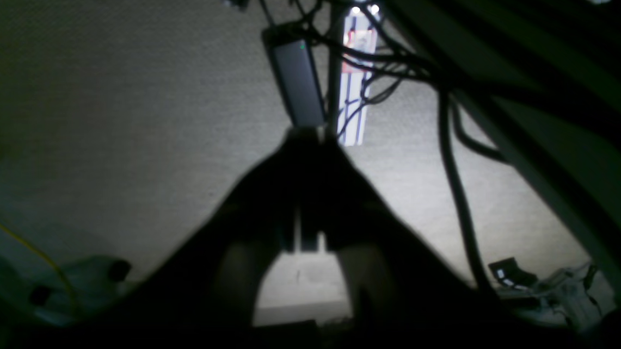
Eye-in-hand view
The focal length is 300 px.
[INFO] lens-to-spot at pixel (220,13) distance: 53 centimetres
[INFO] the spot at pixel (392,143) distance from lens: 79 centimetres
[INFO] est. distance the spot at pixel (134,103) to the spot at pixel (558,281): 205 centimetres
